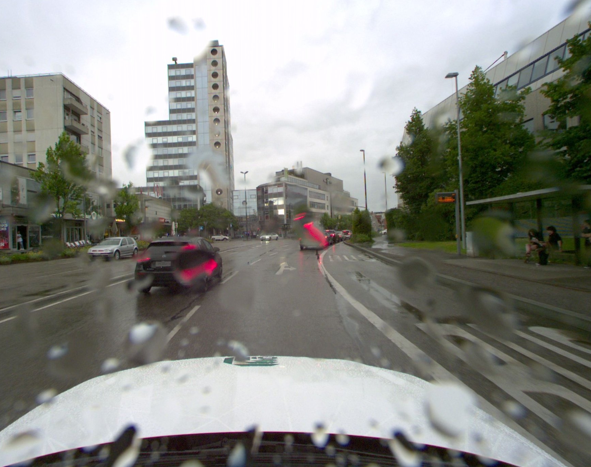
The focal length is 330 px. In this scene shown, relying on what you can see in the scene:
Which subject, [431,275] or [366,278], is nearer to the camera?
[366,278]

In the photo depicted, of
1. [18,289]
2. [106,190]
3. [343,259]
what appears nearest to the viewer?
[18,289]

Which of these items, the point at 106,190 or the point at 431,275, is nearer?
the point at 431,275

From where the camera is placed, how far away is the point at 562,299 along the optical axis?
271 inches

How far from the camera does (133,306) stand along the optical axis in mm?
6928

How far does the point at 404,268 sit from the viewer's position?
13.2 meters

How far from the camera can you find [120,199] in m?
41.1

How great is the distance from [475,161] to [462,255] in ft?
36.1

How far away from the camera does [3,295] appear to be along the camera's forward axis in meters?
7.41

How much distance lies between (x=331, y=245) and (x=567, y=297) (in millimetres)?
24493

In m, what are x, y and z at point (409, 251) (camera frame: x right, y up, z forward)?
(6.17, -1.00, 19.69)

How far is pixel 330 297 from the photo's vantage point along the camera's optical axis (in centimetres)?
750

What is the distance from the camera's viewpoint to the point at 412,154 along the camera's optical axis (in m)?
34.8

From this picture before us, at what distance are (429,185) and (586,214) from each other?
67.2 feet

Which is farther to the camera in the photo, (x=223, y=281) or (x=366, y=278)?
(x=366, y=278)

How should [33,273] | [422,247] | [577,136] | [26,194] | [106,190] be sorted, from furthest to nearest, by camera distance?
1. [106,190]
2. [26,194]
3. [422,247]
4. [577,136]
5. [33,273]

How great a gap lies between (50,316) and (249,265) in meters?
8.94

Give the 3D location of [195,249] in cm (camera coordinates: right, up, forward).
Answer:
(-238, -38, 747)

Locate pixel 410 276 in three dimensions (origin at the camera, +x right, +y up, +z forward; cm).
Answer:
(345, -131, 1093)

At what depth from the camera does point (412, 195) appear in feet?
117

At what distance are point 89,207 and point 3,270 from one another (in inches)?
1356

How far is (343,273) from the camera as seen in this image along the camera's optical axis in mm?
11509

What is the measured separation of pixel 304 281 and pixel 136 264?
4.64 metres
